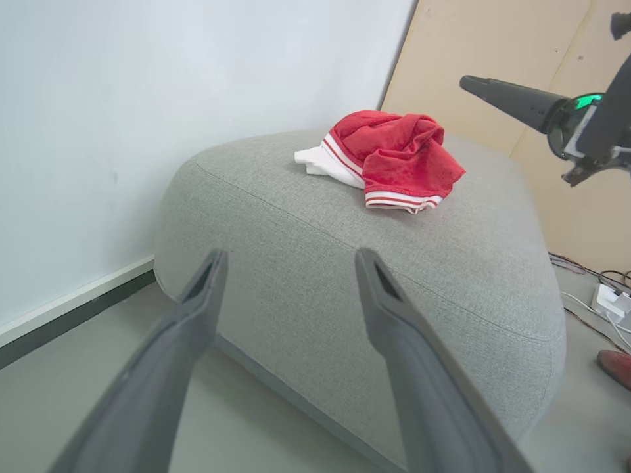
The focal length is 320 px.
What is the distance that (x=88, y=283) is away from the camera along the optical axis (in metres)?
0.49

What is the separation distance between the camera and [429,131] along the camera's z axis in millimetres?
391

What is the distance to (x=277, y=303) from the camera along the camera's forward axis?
36.9cm

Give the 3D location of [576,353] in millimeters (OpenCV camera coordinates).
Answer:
(670, 300, 848)

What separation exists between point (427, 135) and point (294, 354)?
29.9 cm

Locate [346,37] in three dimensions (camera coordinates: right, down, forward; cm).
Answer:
(7.9, -52.0, 86.9)

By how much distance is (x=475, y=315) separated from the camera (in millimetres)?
327

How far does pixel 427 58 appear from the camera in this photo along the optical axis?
44.51 inches

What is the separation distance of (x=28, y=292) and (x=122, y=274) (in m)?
0.14

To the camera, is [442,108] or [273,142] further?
[442,108]

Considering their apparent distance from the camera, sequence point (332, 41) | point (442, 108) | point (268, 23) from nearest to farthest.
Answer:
point (268, 23)
point (332, 41)
point (442, 108)

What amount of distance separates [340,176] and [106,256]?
0.40 metres

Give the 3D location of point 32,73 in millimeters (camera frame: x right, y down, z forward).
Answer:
(-290, -169, 305)

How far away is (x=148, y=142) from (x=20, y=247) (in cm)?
22.5

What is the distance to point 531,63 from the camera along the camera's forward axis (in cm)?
103.7

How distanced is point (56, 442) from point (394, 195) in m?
0.49

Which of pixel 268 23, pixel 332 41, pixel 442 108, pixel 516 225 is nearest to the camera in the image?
pixel 516 225

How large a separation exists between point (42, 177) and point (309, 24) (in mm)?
612

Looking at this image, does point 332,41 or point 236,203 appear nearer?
point 236,203

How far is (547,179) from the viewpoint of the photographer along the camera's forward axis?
3.973ft

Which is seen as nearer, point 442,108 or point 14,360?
point 14,360

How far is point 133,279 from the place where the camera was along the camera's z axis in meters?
0.56

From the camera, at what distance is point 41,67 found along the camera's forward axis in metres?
0.31
